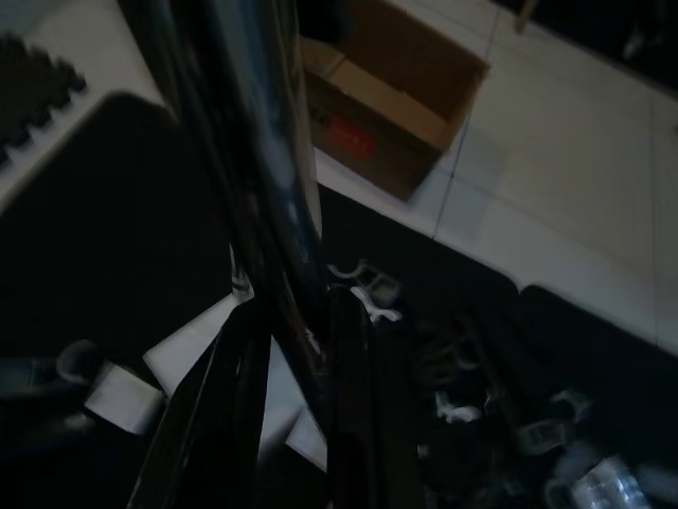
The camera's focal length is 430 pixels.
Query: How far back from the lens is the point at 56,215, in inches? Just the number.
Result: 25.5
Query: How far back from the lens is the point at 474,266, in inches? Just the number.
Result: 32.1
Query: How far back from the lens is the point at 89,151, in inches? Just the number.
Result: 27.9
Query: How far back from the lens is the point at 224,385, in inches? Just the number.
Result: 2.9
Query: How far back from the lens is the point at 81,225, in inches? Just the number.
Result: 25.6
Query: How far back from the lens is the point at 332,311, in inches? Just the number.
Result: 3.4
